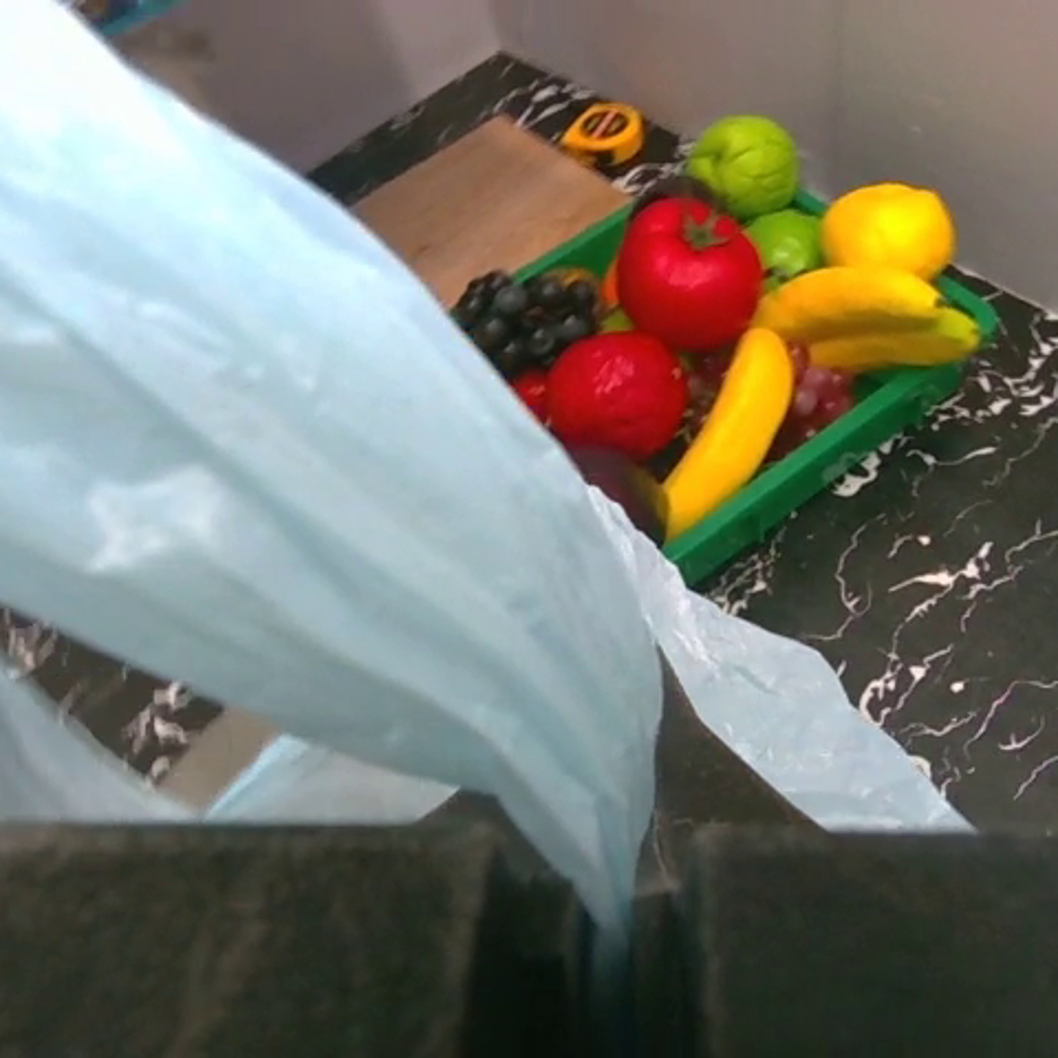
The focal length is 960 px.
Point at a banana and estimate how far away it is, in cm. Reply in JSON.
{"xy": [726, 452], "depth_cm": 49.9}
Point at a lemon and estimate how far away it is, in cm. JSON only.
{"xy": [889, 230], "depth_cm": 52.3}
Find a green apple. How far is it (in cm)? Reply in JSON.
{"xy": [746, 164], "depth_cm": 58.6}
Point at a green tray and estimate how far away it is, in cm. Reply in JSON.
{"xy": [895, 395], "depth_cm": 52.3}
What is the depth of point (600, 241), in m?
0.635
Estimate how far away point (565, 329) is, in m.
0.528
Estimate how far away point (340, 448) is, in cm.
6.8
